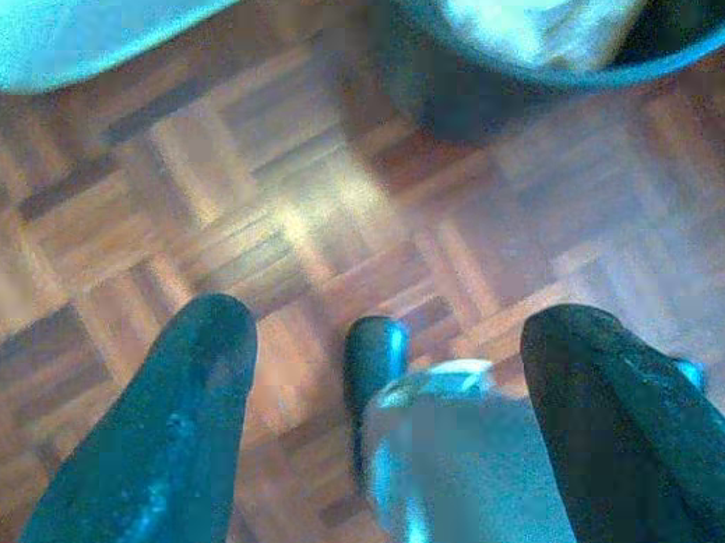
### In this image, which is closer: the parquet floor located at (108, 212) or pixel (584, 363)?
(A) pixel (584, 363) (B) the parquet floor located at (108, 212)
A

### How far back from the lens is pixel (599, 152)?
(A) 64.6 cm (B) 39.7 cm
A

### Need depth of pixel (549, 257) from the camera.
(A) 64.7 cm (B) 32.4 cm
A

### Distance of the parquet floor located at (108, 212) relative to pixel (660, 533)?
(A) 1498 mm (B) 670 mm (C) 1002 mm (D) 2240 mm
B

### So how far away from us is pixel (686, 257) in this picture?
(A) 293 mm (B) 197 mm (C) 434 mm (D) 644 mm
D

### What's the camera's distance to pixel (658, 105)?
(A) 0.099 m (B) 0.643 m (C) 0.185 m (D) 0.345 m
B

